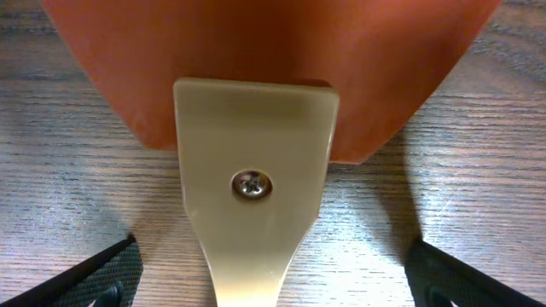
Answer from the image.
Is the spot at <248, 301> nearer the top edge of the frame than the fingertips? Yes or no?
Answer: no
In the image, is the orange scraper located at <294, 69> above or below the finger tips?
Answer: above
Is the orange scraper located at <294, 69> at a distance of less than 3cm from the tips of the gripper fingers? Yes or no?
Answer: no
